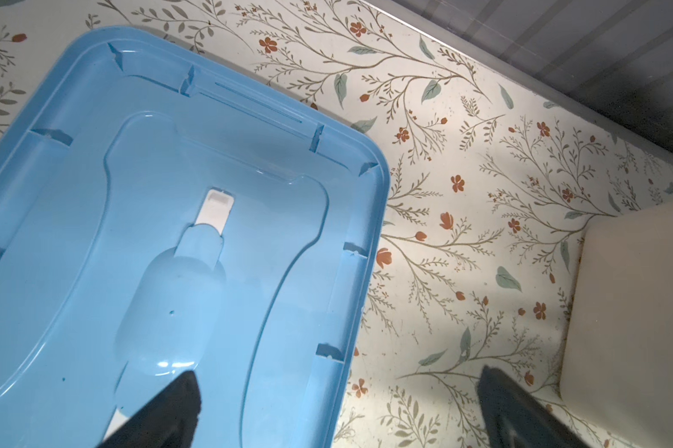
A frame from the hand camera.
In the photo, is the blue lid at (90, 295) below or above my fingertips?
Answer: above
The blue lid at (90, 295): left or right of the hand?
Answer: left
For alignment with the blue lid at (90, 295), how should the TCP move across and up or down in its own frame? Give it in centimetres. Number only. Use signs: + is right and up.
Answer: -15.5, -3.1
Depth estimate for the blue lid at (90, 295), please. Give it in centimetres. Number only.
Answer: 17.9
